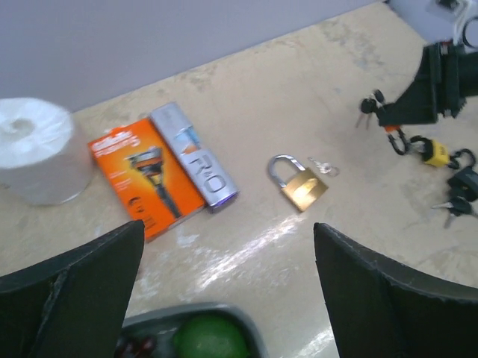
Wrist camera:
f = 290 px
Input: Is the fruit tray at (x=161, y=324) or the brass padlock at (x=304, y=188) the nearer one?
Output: The fruit tray.
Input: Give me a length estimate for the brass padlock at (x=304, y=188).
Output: 10.0 cm.
